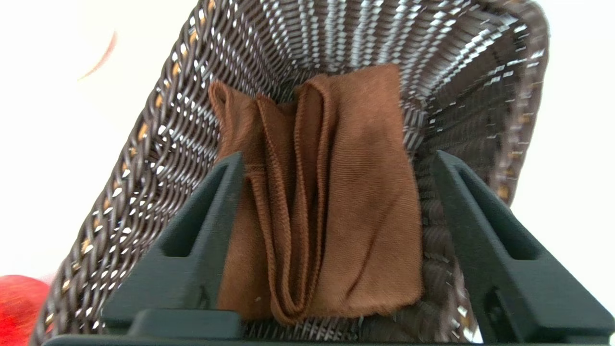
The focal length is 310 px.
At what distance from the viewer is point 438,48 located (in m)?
0.248

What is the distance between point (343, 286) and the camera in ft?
0.695

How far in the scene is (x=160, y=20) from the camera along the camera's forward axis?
329mm

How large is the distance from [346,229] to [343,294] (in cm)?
4.3

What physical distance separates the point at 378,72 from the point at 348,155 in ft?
0.257

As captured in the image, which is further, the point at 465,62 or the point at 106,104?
the point at 106,104

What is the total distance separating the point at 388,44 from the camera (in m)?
0.268

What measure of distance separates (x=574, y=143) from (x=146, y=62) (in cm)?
41.5

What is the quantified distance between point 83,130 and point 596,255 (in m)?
0.468

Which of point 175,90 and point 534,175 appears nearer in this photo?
point 175,90

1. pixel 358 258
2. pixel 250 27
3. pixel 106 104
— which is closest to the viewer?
pixel 358 258

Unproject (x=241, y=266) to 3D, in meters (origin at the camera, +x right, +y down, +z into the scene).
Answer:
(-0.050, 0.065, 0.228)

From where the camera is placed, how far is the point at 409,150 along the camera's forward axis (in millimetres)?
284

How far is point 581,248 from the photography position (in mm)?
258

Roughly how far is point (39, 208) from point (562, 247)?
0.459 meters

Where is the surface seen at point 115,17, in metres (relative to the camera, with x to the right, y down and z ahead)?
(-0.207, -0.170, 0.329)

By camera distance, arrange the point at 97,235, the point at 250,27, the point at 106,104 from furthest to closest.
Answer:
the point at 106,104, the point at 250,27, the point at 97,235

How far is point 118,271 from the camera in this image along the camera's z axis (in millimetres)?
197

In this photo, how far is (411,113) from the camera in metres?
0.292

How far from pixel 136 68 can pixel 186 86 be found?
0.475 feet

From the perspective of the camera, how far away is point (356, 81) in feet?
0.849

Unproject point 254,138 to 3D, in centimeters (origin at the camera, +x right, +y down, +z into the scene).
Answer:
(-4.3, -3.0, 24.4)
